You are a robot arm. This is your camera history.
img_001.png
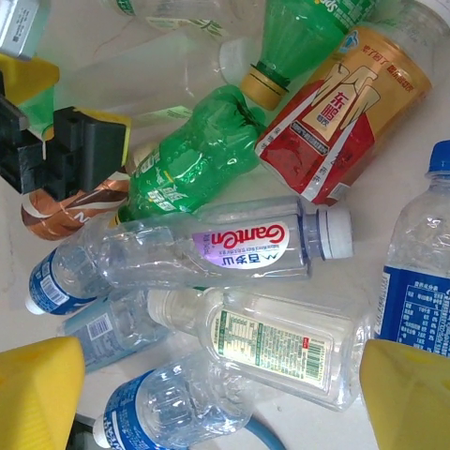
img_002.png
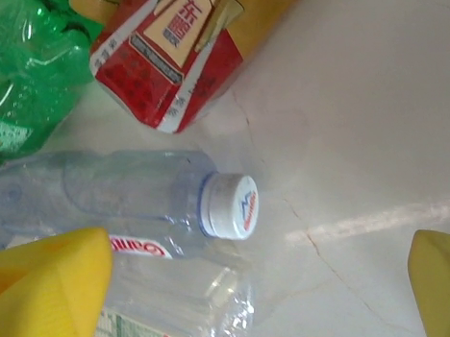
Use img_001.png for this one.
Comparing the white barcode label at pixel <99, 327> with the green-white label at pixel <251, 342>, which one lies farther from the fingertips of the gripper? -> The white barcode label
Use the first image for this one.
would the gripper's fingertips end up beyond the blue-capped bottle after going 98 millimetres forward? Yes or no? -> Yes
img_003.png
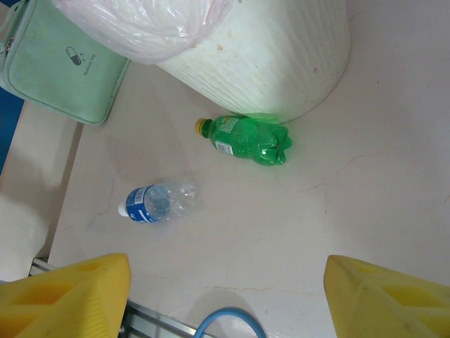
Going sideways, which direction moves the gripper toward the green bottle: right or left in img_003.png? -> Right
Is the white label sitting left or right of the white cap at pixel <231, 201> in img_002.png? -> Left
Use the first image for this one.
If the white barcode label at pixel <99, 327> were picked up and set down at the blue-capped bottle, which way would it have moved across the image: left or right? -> Right
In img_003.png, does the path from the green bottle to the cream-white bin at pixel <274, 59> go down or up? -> Up
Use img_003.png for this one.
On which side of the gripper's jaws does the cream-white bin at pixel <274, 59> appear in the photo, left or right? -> Right
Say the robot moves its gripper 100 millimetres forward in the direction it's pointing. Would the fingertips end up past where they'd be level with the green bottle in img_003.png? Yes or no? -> No
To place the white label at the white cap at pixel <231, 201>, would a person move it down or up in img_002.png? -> Up
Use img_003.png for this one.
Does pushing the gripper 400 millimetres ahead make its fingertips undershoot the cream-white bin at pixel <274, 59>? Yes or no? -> No
